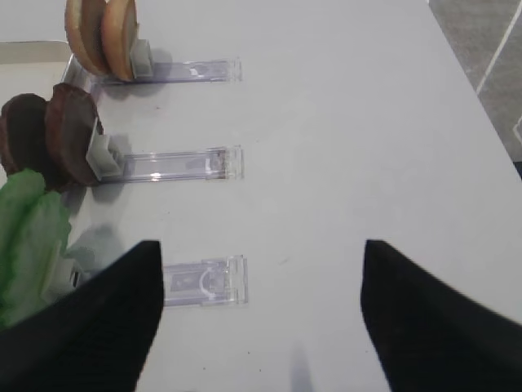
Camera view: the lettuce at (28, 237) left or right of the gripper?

Left

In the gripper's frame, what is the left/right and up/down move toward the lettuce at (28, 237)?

Left by 12.4 centimetres and down by 3.7 centimetres

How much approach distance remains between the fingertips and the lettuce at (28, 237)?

Roughly 8.5 centimetres

